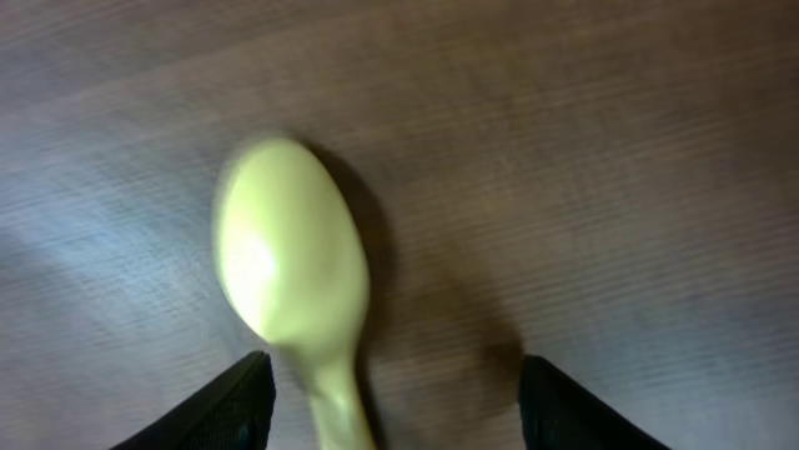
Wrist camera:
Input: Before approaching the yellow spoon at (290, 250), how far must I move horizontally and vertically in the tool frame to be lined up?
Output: 2.3 cm to the left, 2.9 cm up.
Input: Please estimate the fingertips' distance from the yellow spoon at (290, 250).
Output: Roughly 3.7 cm.
